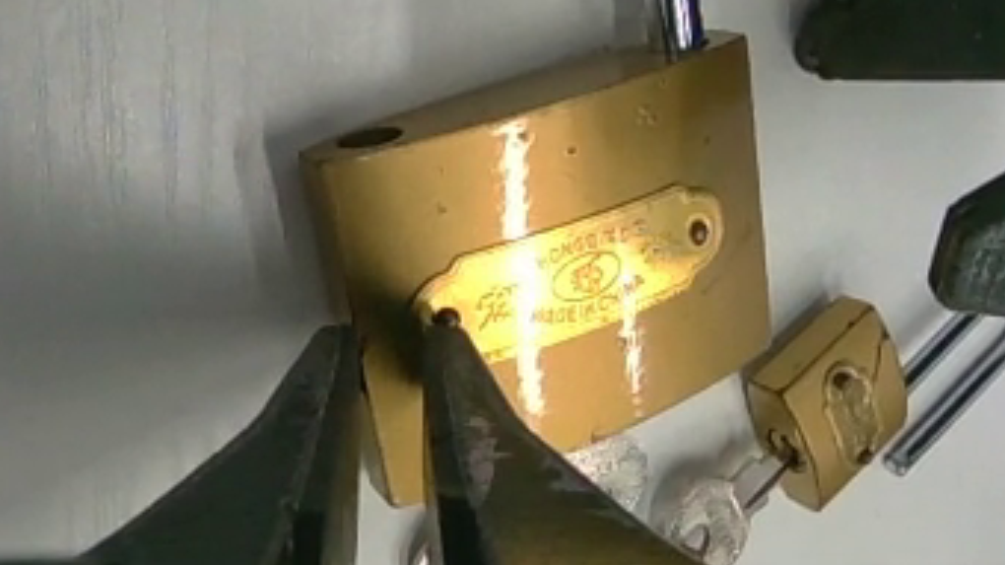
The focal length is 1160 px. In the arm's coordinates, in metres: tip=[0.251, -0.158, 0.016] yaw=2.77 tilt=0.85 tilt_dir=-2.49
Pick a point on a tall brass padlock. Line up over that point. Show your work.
Tall brass padlock: at (574, 205)
Where the gripper would land: (387, 351)
Gap right in the image ≈ 0.023 m
Gap up in the image ≈ 0.018 m
Image right, in the arm's axes = (cos(yaw), sin(yaw)) = (cos(2.77), sin(2.77)) = (-0.932, 0.363)
Image up, in the arm's axes = (-sin(yaw), cos(yaw)) = (-0.363, -0.932)
Move = gap right · image right + gap up · image up = 0.023 · (-0.932, 0.363) + 0.018 · (-0.363, -0.932) = (-0.028, -0.008) m
Target = tip + move = (0.251, -0.158) + (-0.028, -0.008) = (0.223, -0.166) m
Distance to move = √((-0.028)² + (-0.008)²) = 0.029 m
Already lined up (within 0.02 m)? 0.029 ≥ 0.02, so no
